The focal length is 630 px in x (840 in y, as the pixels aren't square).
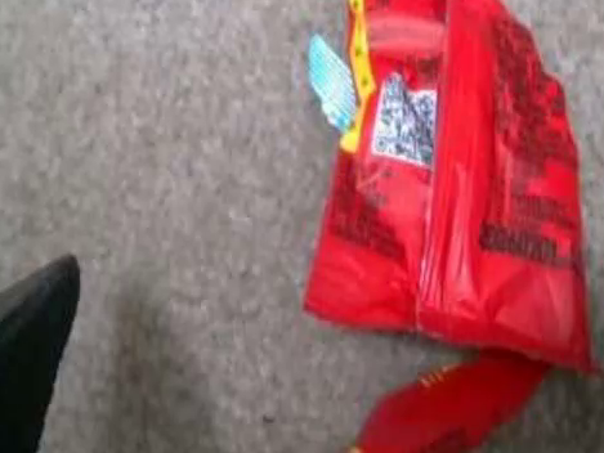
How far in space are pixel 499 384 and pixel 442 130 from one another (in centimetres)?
3.7

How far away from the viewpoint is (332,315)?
11.4cm

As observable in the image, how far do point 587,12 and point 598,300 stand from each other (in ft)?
0.18

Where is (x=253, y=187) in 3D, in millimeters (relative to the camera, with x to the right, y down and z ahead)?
(-11, -6, 138)

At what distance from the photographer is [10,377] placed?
0.308 feet

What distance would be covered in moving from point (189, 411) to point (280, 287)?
0.03 metres

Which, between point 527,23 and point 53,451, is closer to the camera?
point 53,451

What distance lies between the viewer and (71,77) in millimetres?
148

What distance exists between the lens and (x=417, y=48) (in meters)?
0.13

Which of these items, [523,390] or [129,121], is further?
[129,121]

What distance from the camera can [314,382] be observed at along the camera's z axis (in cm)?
12.2

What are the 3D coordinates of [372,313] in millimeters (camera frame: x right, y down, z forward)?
(13, 12, 115)

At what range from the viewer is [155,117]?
14.5 cm

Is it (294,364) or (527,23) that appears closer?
(294,364)

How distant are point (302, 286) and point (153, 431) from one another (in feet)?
0.12

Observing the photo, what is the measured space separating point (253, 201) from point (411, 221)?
3.6cm

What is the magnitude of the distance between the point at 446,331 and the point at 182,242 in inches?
2.23

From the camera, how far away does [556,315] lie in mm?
114

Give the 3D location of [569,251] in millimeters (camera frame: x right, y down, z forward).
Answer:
(50, 4, 118)

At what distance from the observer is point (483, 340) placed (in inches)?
4.44

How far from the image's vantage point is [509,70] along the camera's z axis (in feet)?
0.42
